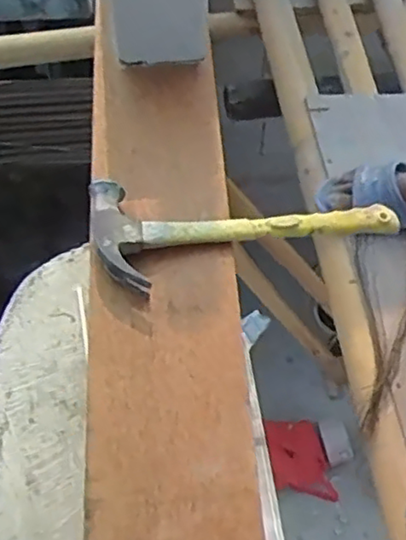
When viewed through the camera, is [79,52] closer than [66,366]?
Yes

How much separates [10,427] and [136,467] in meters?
2.125

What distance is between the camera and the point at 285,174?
256.2 cm

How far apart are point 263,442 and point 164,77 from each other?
402 mm

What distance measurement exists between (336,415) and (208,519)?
2.176 meters

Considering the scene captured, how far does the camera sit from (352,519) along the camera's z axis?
2.322 metres

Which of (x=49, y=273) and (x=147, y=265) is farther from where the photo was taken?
(x=49, y=273)

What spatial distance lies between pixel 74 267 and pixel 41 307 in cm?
22.3

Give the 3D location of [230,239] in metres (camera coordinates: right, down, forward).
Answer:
(0.026, -0.028, 0.597)

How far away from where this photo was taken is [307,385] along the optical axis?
2581 mm

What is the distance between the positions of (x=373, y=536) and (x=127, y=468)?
2.072m

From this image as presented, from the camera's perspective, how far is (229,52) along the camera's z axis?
1.305 meters

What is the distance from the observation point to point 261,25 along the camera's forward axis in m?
1.326

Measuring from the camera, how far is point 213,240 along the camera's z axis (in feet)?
1.955

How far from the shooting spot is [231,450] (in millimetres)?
500

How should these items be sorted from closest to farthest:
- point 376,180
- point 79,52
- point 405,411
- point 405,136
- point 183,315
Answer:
point 183,315, point 405,411, point 376,180, point 405,136, point 79,52

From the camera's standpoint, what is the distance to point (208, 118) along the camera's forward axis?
2.214 ft

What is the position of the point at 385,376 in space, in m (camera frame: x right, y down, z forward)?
(0.250, 0.146, 0.867)

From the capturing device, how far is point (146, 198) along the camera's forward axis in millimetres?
623

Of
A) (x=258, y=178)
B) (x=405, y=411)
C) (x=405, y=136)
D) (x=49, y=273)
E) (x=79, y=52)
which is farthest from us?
(x=49, y=273)

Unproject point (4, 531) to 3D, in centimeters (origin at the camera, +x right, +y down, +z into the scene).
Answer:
(-68.7, 90.7, 223.7)

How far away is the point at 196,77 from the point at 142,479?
17.02 inches
